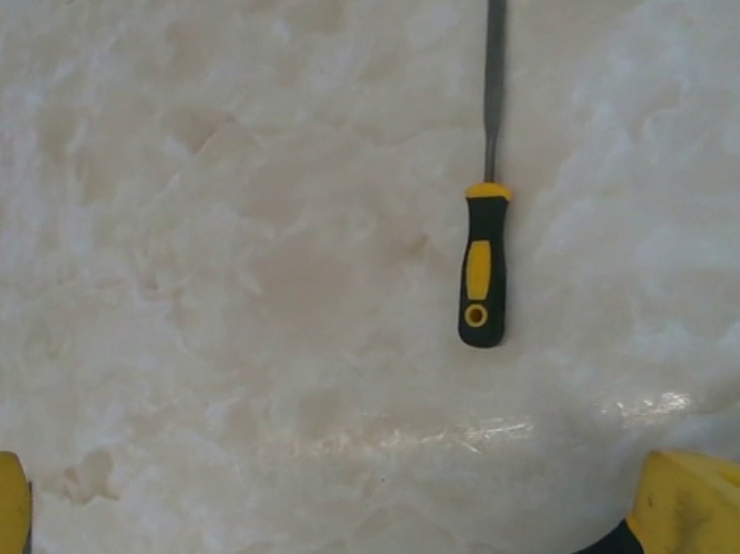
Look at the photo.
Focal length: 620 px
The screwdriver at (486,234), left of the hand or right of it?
right
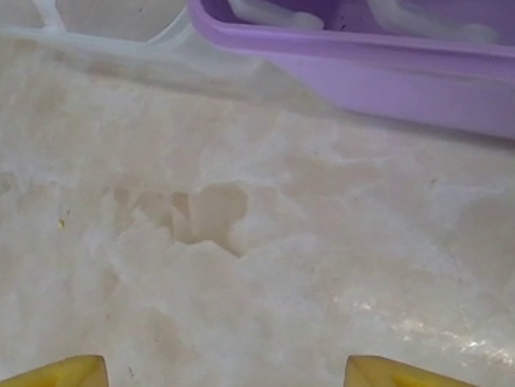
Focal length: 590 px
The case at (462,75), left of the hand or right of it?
right
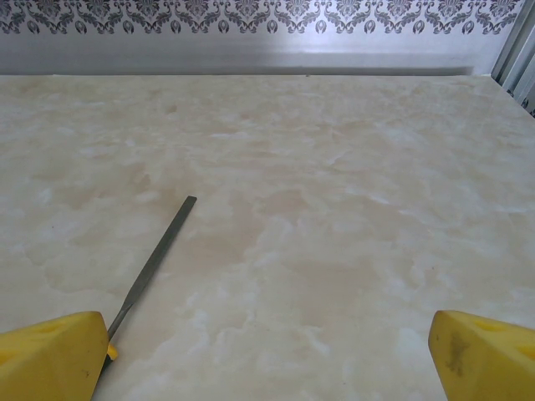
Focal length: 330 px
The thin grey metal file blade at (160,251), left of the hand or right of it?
left
